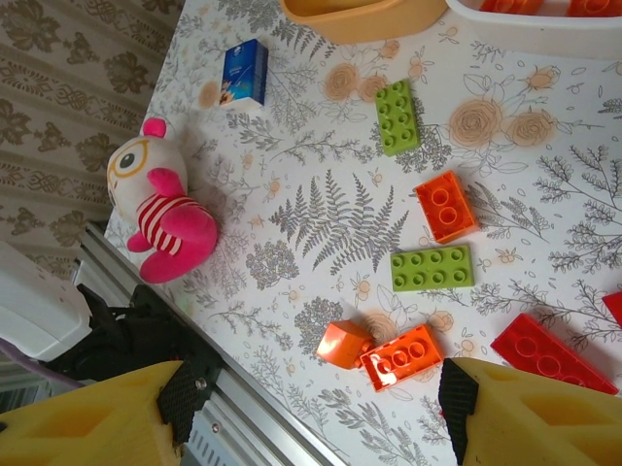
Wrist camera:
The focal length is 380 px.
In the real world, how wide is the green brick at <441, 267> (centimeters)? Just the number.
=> 3.1
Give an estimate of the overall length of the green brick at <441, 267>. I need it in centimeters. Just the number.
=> 6.3
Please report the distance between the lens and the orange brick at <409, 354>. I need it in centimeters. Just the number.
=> 30.0
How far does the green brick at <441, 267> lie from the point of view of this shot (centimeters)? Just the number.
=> 29.5
